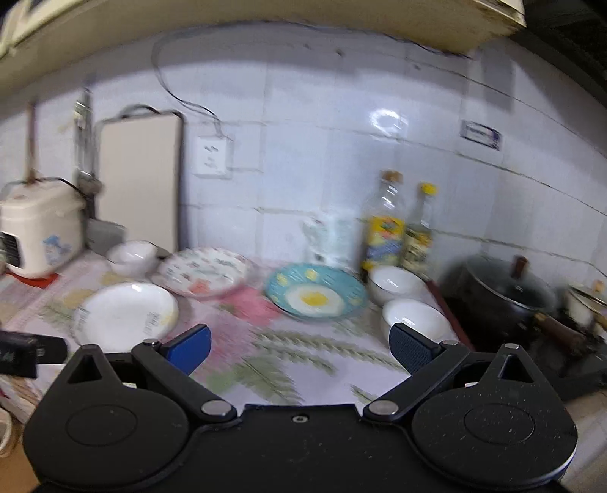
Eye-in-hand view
At what distance from the camera does the spot at (296,242) appear? (Unit: cm) Tell me briefly.
Approximately 69cm.
What's the range from the camera to the spot at (434,178)? (Unit: cm) Tell me briefly.
Looks like 60cm.
closer one? the spot at (188,193) / the spot at (263,76)
Answer in a sentence.
The spot at (263,76) sits closer.
Are the camera and the spot at (449,198) more than 30cm apart? Write 1 for yes and 0 for no.
1
How far is the spot at (296,242) to the spot at (449,198)? (Unit: cm) Answer in a sentence.
They're about 40cm apart.
Camera distance of the spot at (201,297)? (Unit: cm) Answer in a sentence.
I'd estimate 54cm.
How long would a straight line from the spot at (263,76) to the spot at (201,297) be? (Unit: cm) Tell me briefly.
Looks like 49cm.
I'm wondering how far the spot at (273,126) is from the spot at (434,178). (Unit: cm) Tell me briefly.
About 39cm apart.
